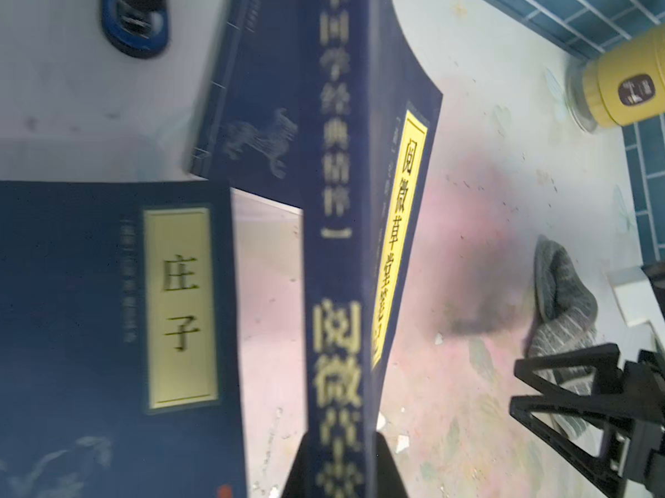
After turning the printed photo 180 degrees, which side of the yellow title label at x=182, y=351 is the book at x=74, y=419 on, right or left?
right

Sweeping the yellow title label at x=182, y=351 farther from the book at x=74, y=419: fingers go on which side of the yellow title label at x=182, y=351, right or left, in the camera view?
left

